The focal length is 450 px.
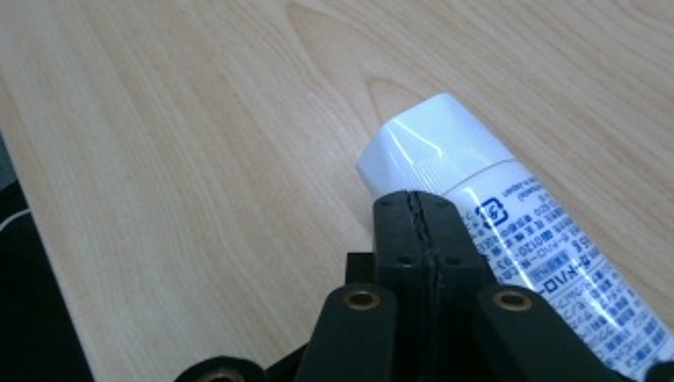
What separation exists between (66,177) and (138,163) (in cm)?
3.0

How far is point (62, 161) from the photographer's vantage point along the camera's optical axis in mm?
187

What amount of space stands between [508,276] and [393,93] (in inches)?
3.80

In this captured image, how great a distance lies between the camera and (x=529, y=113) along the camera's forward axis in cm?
15.2

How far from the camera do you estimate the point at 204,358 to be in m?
0.141

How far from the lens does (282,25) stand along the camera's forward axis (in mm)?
194

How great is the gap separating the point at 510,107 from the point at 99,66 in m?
0.175

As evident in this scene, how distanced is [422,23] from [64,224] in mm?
157

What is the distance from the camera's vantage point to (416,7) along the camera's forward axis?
0.183 m

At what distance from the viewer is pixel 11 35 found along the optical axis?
0.746ft

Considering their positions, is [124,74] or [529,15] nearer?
[529,15]

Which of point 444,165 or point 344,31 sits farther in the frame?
point 344,31

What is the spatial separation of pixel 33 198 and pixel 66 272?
0.125 feet

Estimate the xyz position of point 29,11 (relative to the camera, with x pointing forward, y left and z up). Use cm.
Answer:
(23.2, 15.0, 8.8)

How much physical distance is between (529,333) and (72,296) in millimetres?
154

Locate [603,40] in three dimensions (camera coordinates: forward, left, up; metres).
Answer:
(0.158, -0.099, 0.056)

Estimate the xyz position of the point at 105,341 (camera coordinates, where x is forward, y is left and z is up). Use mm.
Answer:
(150, 75, -49)

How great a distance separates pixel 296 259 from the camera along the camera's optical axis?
0.148 m

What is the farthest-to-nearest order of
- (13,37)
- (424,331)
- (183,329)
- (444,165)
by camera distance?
(13,37) → (183,329) → (444,165) → (424,331)

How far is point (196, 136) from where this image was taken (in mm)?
178

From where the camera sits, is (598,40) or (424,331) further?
(598,40)

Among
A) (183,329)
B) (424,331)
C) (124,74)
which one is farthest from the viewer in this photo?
(124,74)

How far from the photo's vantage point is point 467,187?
102 mm
